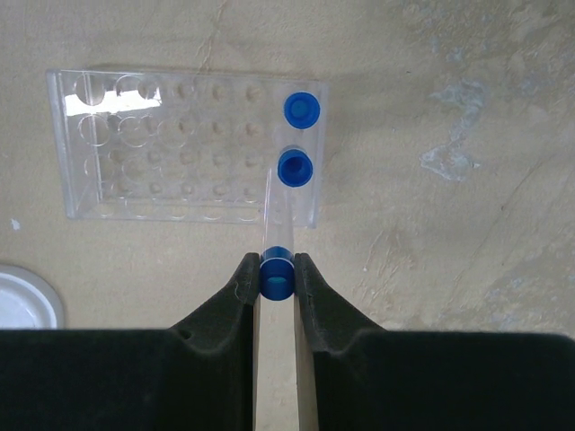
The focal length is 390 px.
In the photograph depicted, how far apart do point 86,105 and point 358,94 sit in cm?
15.3

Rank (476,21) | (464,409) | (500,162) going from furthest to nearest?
(500,162) > (476,21) > (464,409)

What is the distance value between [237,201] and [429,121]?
124 mm

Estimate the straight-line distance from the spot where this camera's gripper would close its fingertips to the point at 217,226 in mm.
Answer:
105

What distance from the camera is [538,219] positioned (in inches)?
10.08

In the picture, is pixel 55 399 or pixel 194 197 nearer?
pixel 55 399

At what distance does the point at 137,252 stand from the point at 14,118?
0.337ft

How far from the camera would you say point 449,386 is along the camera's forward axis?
0.032 metres

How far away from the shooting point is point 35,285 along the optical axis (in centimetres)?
24.5

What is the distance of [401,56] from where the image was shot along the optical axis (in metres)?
0.217

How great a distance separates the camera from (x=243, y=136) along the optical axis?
227 mm

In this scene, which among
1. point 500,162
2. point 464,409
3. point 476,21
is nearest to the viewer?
point 464,409

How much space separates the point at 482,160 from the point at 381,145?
0.064 m

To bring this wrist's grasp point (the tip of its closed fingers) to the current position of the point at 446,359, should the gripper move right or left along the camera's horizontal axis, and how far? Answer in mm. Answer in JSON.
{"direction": "right", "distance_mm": 17}

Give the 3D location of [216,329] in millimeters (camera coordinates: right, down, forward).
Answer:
(-14, 23, 78)

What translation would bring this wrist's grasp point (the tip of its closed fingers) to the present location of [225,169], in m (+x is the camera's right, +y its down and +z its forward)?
(-0.033, -0.045, 0.084)

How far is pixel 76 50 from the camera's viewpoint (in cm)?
20.7

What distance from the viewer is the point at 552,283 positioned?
0.274m

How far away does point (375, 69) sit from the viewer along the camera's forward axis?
21.9 centimetres

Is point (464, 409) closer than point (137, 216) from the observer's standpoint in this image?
Yes

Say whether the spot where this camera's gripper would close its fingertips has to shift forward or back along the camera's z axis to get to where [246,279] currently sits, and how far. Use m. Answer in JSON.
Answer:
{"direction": "back", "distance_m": 0.037}

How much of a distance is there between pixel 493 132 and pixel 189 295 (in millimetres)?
218

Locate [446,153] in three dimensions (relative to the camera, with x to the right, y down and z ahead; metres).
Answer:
(0.096, -0.038, 0.237)

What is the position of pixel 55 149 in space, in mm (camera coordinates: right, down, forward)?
(-135, -38, 224)

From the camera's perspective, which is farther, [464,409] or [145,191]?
[145,191]

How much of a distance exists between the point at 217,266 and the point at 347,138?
115 millimetres

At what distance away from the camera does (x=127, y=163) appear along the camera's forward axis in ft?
0.751
